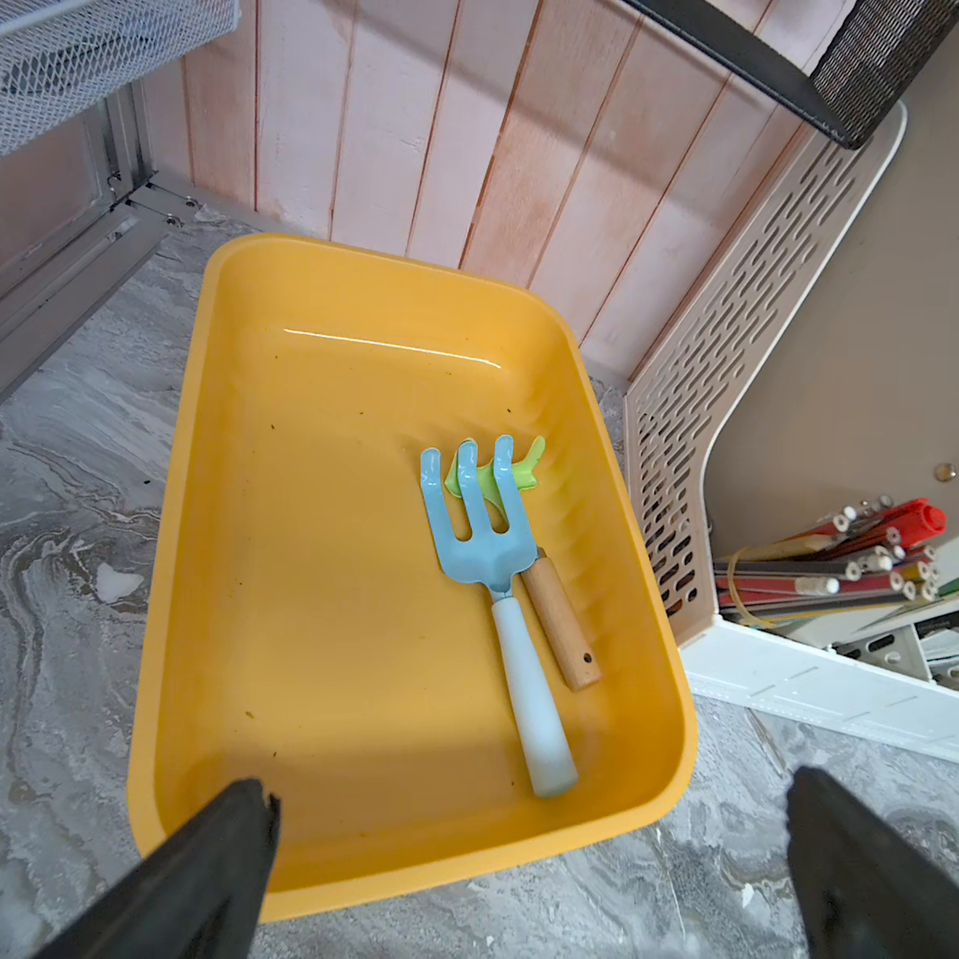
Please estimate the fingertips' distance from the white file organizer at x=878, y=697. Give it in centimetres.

33.6 cm

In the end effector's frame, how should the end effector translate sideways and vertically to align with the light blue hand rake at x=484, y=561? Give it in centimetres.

left by 2.7 cm; down by 10.5 cm

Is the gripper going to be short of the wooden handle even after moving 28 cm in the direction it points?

no

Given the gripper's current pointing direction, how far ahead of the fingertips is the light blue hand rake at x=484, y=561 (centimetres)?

22.5 cm

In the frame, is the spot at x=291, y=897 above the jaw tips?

no

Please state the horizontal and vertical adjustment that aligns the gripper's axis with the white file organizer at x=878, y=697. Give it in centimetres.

right by 22.1 cm; down by 17.3 cm

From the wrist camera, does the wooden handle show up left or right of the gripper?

right

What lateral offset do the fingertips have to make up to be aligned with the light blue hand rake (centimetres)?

left by 2.7 cm

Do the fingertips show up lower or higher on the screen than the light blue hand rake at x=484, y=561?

lower

